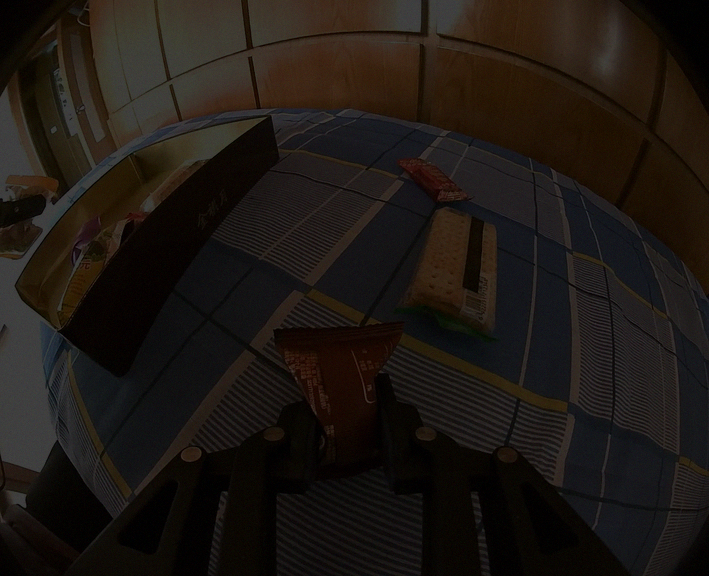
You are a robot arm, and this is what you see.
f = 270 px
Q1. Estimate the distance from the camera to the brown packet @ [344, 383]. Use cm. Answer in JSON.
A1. {"answer_cm": 9.4}

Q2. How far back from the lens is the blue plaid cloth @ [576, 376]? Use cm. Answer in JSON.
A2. {"answer_cm": 12.0}

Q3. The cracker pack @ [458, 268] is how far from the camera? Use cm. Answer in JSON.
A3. {"answer_cm": 14.7}

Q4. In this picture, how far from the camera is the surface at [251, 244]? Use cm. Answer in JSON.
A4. {"answer_cm": 18.1}

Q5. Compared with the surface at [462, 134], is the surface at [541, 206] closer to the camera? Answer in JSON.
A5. {"answer": true}

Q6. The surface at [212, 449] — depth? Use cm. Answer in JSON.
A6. {"answer_cm": 10.3}

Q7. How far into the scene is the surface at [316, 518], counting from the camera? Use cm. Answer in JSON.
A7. {"answer_cm": 8.8}

